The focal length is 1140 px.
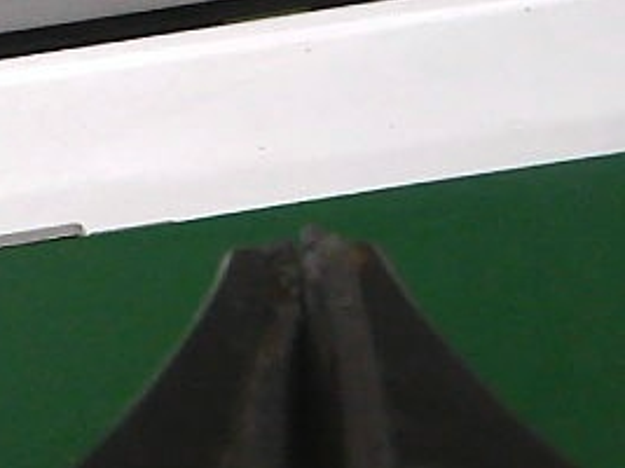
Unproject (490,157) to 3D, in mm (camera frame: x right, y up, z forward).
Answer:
(77, 33, 500)

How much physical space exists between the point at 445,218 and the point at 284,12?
0.682ft

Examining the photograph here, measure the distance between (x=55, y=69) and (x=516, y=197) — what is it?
261 millimetres

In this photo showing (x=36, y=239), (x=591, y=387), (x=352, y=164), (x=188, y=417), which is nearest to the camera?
(x=188, y=417)

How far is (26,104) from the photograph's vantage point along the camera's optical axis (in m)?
0.55

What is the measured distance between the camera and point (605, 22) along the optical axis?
1.764ft

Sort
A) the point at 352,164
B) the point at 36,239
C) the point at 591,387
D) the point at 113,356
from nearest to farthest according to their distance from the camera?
1. the point at 591,387
2. the point at 113,356
3. the point at 36,239
4. the point at 352,164

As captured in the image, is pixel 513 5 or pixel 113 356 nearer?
pixel 113 356

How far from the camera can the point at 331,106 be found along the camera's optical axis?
1.724 feet

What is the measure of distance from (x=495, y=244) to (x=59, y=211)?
208mm

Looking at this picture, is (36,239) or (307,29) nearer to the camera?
(36,239)

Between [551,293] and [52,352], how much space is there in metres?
0.17

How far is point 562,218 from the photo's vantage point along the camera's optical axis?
39.6cm

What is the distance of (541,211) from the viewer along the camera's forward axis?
39.9cm

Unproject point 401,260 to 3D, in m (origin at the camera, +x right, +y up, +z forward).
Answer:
(0.030, -0.009, 0.395)

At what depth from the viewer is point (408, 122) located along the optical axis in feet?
1.69

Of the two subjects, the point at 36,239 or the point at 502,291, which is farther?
the point at 36,239

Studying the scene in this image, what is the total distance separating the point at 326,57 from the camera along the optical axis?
544 mm

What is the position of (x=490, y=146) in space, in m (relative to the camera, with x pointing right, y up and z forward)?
(0.078, 0.038, 0.503)

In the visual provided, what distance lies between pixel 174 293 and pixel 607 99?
0.740ft

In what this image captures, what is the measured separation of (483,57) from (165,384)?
0.46 metres

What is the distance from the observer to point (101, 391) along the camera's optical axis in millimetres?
380

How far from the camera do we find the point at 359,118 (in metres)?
0.52
